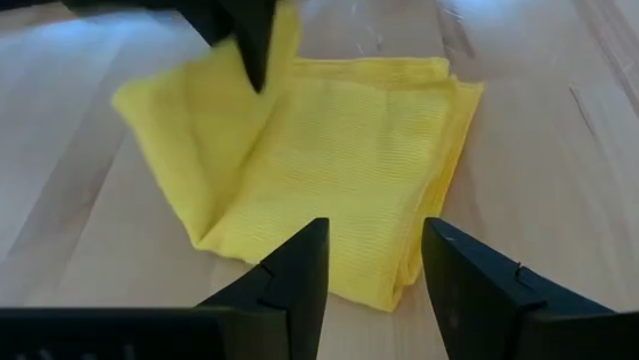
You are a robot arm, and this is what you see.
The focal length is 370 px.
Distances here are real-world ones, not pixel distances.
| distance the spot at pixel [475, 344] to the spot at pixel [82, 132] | 32.2 centimeters |
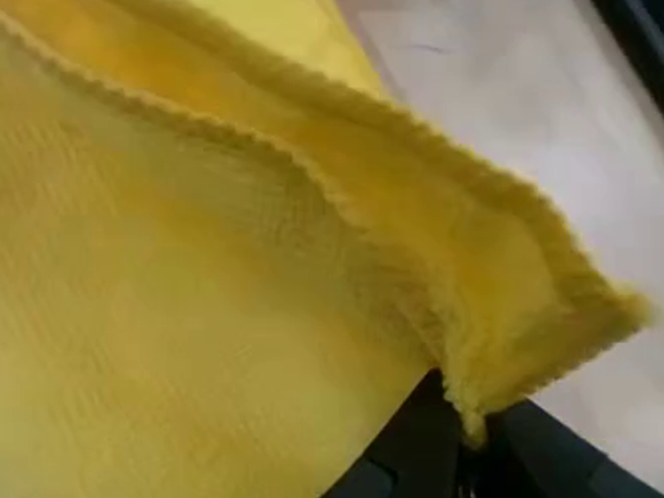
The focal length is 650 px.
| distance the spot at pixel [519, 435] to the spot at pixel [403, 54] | 22.0 centimeters |
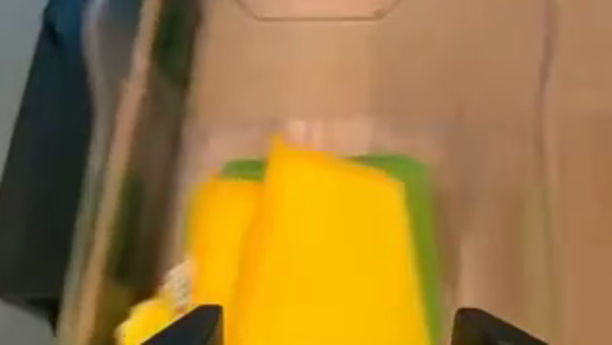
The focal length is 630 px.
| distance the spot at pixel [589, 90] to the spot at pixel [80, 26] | 64.4 centimeters |
